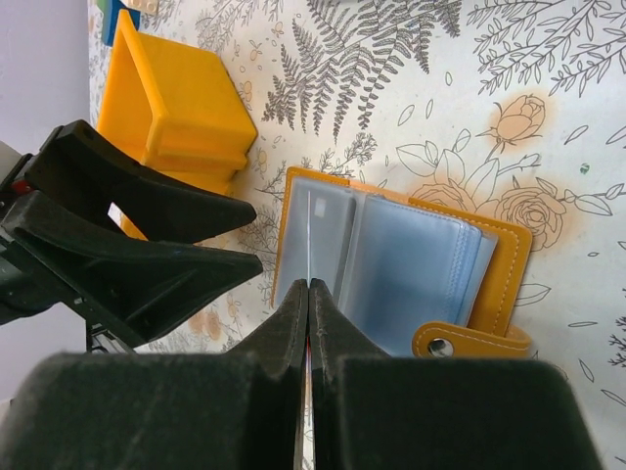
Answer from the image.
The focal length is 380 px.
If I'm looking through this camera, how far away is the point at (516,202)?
~0.155 m
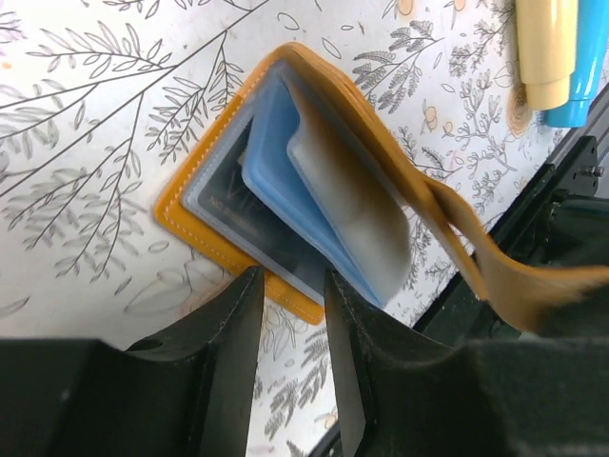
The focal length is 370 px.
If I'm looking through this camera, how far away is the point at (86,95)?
~0.118 m
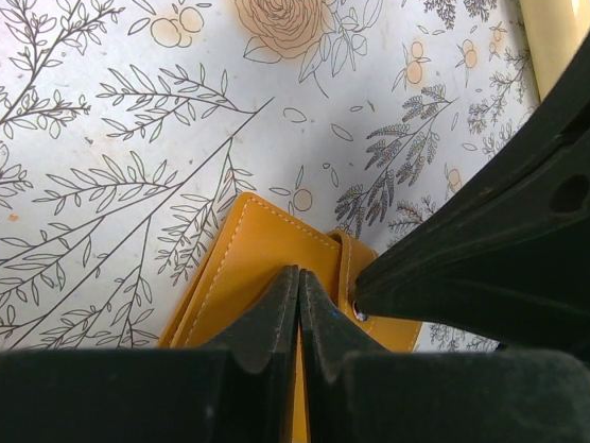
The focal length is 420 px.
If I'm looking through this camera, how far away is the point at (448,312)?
~0.136 m
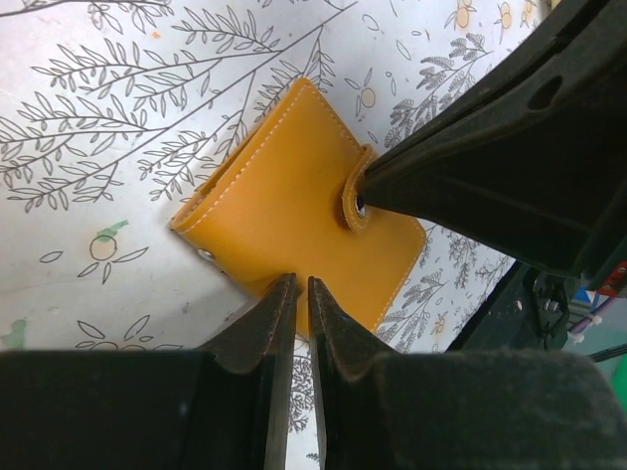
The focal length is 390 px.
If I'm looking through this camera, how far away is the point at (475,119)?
~0.118 m
